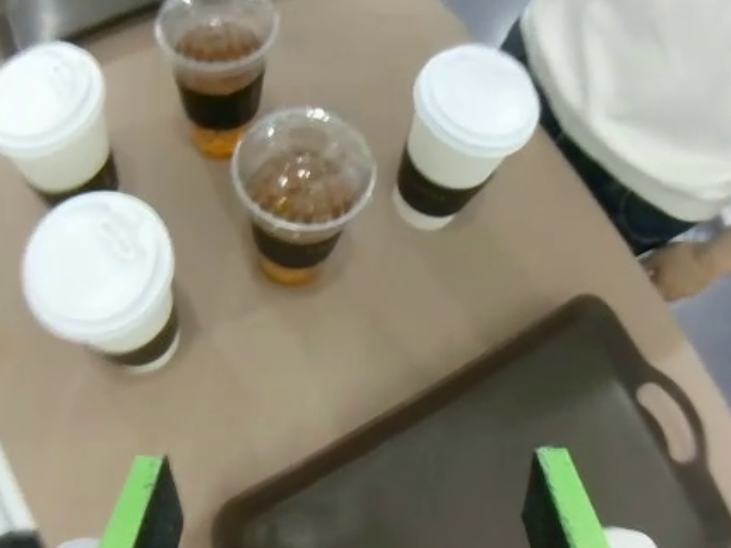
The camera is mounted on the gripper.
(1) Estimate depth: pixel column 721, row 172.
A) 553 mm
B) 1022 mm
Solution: A) 553 mm
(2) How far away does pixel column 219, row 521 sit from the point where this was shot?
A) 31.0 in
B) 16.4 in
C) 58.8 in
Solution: B) 16.4 in
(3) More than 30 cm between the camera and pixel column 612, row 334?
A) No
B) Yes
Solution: B) Yes
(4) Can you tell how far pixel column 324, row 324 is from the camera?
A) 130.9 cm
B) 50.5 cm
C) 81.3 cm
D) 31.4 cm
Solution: B) 50.5 cm
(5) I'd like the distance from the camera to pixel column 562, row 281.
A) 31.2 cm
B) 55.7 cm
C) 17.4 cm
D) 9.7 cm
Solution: B) 55.7 cm
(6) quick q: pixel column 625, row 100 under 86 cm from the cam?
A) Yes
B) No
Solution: A) Yes
